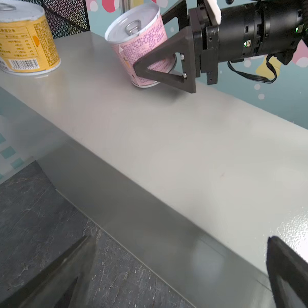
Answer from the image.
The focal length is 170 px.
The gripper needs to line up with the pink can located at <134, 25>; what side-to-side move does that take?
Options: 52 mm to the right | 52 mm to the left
52 mm to the left

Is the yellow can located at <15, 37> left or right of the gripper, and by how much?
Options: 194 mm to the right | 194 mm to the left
194 mm to the left

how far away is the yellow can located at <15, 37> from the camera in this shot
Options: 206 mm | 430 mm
206 mm

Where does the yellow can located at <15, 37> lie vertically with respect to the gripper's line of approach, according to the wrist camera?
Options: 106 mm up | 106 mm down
106 mm up

